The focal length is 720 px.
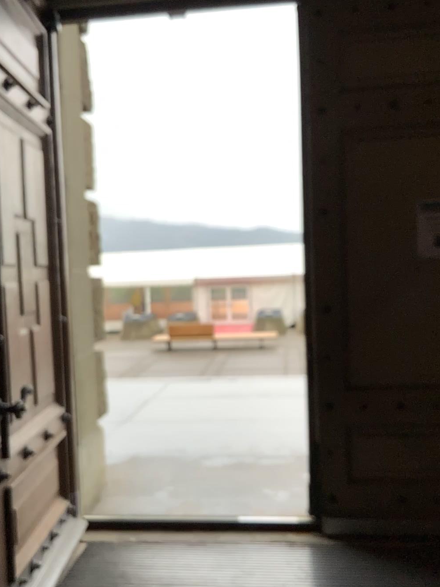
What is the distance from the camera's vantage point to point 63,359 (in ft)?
12.8

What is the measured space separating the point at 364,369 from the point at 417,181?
3.36 ft

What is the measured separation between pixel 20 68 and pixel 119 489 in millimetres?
2652

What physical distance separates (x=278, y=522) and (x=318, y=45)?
8.47ft

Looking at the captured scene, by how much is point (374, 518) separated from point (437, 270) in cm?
136

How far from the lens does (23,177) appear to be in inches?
130

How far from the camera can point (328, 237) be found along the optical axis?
12.7ft

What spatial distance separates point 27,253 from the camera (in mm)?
3310

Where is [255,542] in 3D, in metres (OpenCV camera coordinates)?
(0.19, 1.32, 3.79)

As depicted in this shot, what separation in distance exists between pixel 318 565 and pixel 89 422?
1870 mm

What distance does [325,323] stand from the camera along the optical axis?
390cm

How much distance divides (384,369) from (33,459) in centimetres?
187

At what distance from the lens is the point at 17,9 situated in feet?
11.0

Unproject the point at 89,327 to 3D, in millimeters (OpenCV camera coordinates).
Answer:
(-863, 221, 4731)

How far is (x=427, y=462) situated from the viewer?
3841 mm

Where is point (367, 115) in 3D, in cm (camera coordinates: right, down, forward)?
(77, -93, 382)

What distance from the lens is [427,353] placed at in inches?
150

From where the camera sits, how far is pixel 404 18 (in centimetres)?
377
